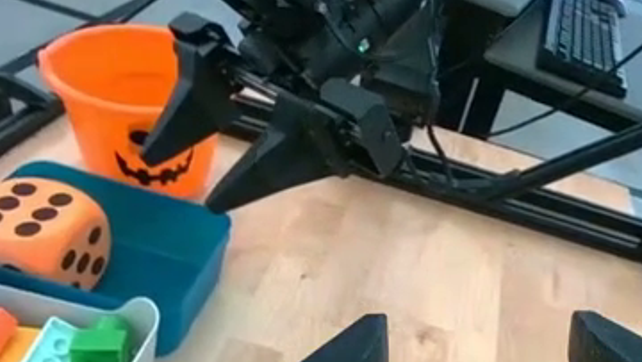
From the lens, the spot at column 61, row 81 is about fifty-four centimetres away.
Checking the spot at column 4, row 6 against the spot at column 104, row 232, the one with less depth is the spot at column 104, row 232.
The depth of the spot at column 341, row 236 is sixty-three centimetres.
